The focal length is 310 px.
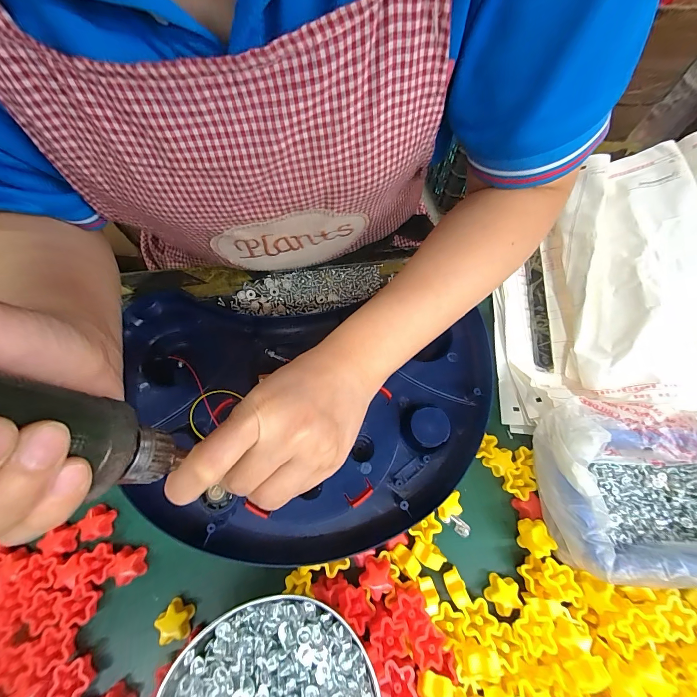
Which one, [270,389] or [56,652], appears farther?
[56,652]

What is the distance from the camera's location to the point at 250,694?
190 millimetres

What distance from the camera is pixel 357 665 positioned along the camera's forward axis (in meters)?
0.196

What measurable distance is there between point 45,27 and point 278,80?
9.6 centimetres

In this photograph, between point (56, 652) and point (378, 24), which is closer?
point (378, 24)

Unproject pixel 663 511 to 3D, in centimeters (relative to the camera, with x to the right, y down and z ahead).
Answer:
(25.4, 13.2, 25.6)

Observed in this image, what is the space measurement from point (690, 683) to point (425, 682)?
0.581 feet

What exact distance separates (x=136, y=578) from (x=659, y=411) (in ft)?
1.429

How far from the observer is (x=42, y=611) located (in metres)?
0.227

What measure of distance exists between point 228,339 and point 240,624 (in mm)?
216

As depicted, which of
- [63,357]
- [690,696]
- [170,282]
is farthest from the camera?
[170,282]

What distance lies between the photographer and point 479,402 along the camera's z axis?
27.3 cm

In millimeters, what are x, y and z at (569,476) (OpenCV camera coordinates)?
(160, 93, 230)

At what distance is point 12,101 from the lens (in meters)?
0.154

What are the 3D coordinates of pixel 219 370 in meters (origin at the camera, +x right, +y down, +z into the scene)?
(-0.121, 0.021, 0.288)

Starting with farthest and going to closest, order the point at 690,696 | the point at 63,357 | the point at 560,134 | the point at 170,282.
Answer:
the point at 170,282
the point at 690,696
the point at 560,134
the point at 63,357

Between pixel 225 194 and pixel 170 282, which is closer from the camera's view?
pixel 225 194

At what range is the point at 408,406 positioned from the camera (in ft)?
0.910

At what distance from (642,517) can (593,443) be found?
101mm

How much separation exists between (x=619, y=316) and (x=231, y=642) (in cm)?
39.4

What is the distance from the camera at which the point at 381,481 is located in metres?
0.254

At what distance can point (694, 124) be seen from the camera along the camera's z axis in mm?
935

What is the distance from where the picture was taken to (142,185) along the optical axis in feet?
0.614
